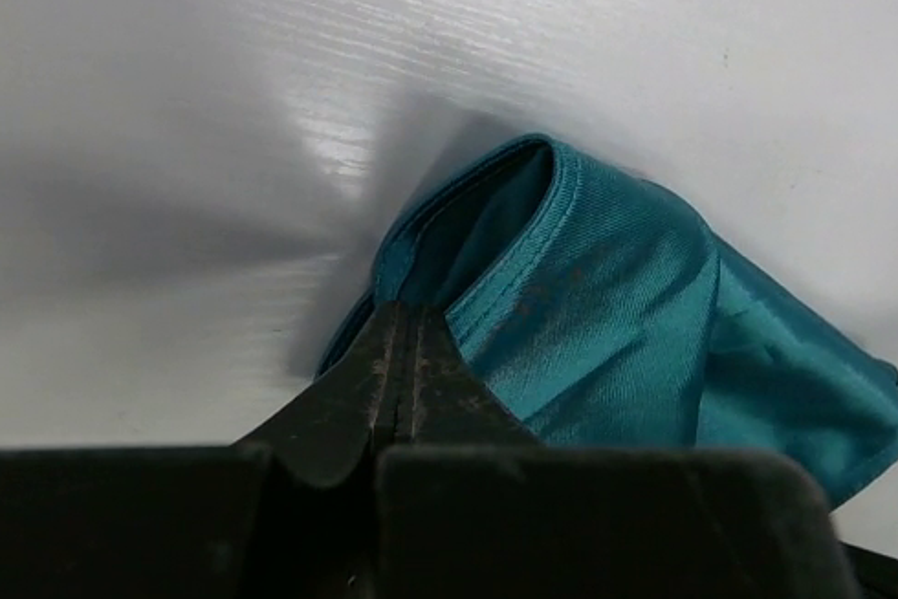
What's the forward offset of the cloth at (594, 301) from the fingertips along the tool axis? Reply in plain English. Only counting the approach direction, the cloth is forward of the fingertip plane by 14 millimeters.
Relative to my fingertips, how far to the side is the cloth? Reply in plain English. To line the gripper up with the cloth, it needs to move 43 millimeters right.
